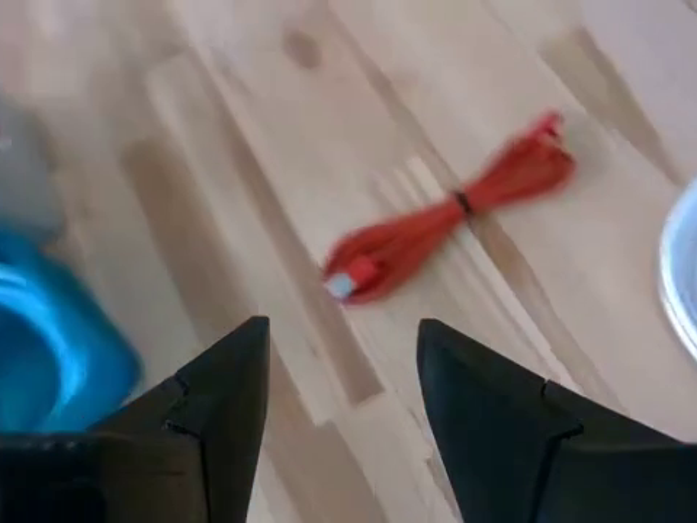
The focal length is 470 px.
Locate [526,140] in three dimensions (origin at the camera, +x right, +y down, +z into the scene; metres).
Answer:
(0.099, -0.068, 0.274)

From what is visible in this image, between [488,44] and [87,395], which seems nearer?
[87,395]

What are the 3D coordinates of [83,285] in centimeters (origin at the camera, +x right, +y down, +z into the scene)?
(-18.5, 1.7, 31.1)

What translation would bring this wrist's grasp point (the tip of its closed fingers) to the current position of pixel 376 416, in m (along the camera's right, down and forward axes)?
(0.015, 0.067, 0.154)

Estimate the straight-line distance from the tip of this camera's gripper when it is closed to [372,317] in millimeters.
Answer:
169

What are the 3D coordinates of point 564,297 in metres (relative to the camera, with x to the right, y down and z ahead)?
(0.116, 0.019, 0.266)

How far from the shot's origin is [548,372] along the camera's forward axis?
0.258 meters

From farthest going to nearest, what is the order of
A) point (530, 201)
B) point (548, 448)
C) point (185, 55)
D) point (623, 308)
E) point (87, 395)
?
point (185, 55) > point (530, 201) > point (623, 308) > point (87, 395) > point (548, 448)

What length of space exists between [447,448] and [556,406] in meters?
0.028

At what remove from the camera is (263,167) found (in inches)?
12.28

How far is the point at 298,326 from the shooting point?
28.3 cm

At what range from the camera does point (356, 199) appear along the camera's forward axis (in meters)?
0.297

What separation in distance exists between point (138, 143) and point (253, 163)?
0.093 metres

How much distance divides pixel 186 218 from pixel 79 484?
0.297 meters

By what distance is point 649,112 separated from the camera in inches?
11.13

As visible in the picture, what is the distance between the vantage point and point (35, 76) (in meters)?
0.364

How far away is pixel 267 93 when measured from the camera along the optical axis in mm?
325

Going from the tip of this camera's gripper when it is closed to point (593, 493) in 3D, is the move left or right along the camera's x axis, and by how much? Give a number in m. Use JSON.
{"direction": "right", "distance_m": 0.027}

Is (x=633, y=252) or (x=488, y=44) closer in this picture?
(x=633, y=252)

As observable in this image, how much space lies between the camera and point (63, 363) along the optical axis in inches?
9.23

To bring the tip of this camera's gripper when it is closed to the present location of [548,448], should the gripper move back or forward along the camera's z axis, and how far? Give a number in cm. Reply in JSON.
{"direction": "back", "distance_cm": 4.7}

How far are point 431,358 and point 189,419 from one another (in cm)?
5.3

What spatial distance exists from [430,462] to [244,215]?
0.185 meters

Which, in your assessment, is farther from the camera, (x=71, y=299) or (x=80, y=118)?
(x=80, y=118)

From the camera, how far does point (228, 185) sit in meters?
0.313

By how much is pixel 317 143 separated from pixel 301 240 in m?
0.067

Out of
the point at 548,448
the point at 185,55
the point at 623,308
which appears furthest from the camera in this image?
the point at 185,55
